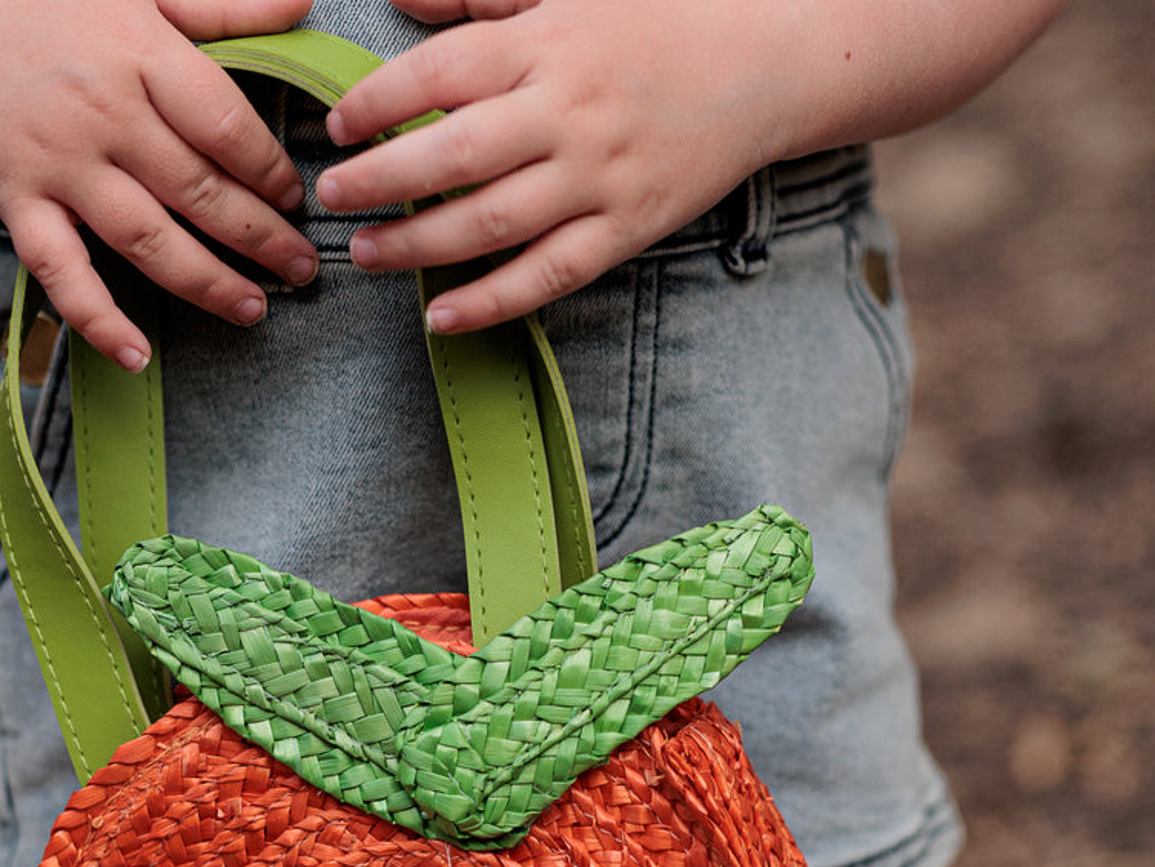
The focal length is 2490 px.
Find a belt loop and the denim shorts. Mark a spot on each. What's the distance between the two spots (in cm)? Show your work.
Belt loop: pixel (753, 228), depth ≈ 58.5 cm
Denim shorts: pixel (658, 443), depth ≈ 58.6 cm
Offset across the image ≈ 5.5 cm
Depth offset = 58.6 - 58.5 = 0.1 cm
Straight-line distance = √(offset across the image² + depth offset²) = √(5.5² + 0.1²) = 5.5 cm
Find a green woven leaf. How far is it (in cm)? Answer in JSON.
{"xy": [441, 697], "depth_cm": 52.8}
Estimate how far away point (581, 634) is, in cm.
53.1
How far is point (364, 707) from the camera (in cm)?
53.1
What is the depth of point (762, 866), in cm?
53.8
